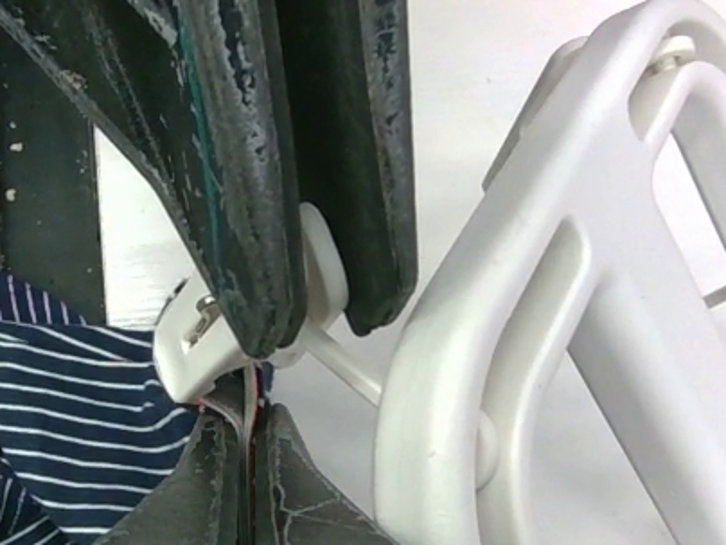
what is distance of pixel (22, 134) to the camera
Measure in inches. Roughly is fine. Approximately 13 in.
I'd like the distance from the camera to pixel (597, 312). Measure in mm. Roughly 117 mm.
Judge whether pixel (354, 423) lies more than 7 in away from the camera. Yes.
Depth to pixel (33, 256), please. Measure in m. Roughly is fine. Depth: 0.30 m.
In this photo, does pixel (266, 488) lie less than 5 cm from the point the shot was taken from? No.
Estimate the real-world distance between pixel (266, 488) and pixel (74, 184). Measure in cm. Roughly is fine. Roughly 25 cm.
